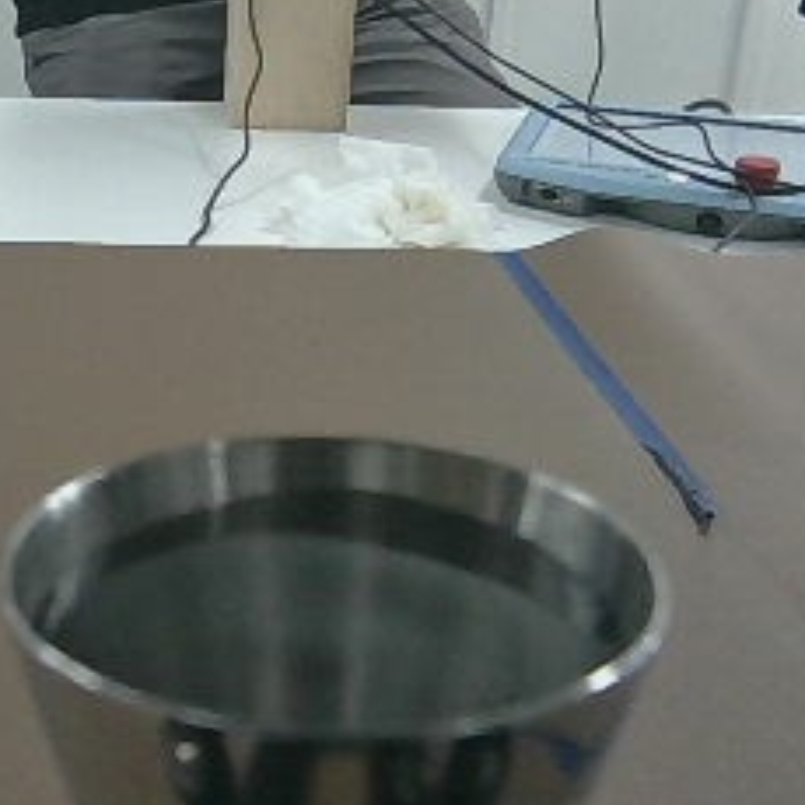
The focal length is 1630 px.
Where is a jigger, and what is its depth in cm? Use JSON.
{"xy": [337, 666], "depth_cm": 18.9}
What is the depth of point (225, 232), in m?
1.056
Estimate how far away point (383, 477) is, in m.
0.190
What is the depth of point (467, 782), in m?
0.151
